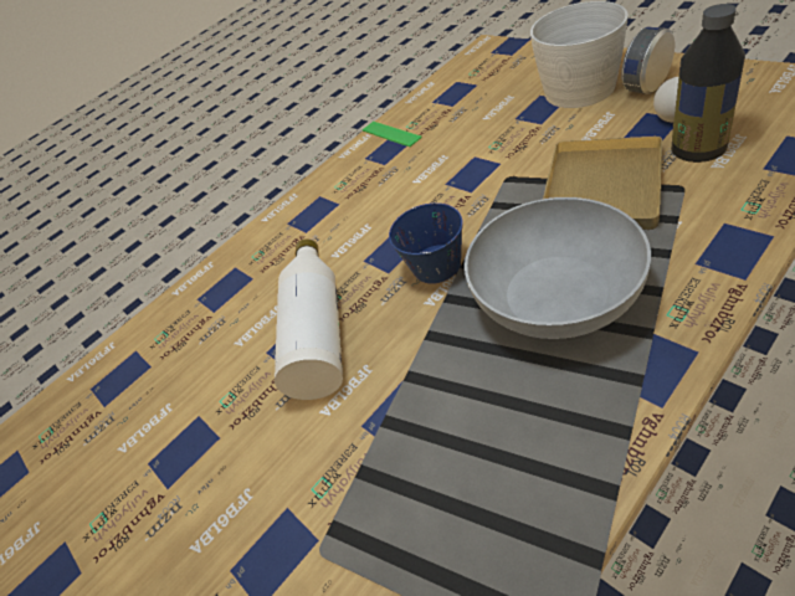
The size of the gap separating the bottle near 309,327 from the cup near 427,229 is 82 mm.
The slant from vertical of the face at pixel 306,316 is 72°.
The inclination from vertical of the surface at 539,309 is 90°.
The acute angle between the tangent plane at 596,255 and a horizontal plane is 38°.
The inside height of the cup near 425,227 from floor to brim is 57 mm.
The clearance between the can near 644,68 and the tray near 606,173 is 107 mm.
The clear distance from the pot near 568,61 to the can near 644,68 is 11 mm.
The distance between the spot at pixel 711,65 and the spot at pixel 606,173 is 159 mm.
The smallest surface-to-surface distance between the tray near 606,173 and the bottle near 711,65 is 12 mm.
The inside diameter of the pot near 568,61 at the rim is 125 mm.
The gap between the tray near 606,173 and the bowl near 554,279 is 24 mm.
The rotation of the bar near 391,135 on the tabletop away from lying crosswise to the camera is 46°.
